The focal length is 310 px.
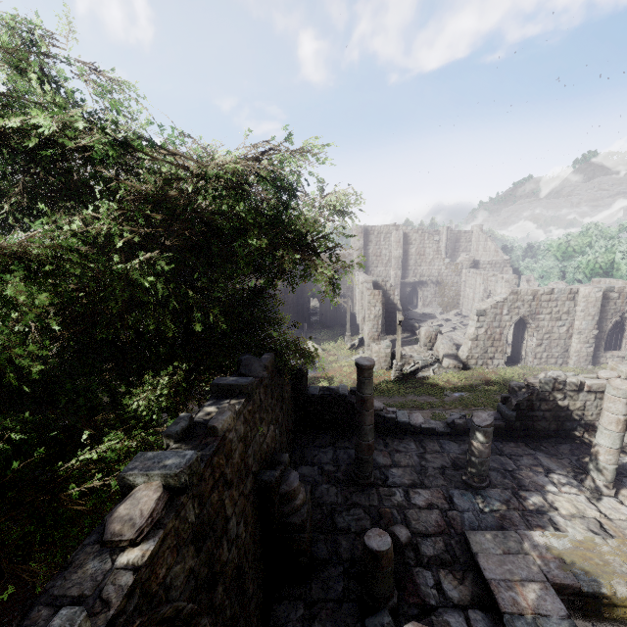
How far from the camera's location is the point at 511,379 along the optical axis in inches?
837

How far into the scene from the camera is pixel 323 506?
29.7 ft

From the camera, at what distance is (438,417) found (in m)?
16.7

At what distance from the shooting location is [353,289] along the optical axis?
42.8m

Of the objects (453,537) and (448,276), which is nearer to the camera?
(453,537)

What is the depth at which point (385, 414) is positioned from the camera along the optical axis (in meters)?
12.2

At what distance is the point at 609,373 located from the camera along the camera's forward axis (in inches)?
442

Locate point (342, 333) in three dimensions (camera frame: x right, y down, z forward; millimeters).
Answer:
(3345, 2324, 36281)

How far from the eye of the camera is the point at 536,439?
38.3 ft

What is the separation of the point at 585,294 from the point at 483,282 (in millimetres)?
14679

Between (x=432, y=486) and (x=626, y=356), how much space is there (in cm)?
885

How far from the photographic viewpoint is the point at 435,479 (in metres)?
9.90

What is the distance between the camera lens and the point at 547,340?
2283cm

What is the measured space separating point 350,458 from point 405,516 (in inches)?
108

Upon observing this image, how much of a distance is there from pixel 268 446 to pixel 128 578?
183 inches

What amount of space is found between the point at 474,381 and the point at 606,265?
74.1ft

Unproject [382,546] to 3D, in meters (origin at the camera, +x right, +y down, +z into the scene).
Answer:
(1.36, 4.57, 6.16)

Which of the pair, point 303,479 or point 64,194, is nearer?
point 64,194

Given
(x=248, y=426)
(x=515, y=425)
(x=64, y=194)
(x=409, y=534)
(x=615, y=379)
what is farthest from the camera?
(x=515, y=425)

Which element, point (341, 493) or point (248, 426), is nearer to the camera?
point (248, 426)

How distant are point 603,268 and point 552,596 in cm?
3595

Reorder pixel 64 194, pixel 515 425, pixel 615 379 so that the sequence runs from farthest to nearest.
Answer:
pixel 515 425 > pixel 615 379 > pixel 64 194

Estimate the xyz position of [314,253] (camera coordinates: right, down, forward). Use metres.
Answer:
(0.03, -1.30, 6.78)
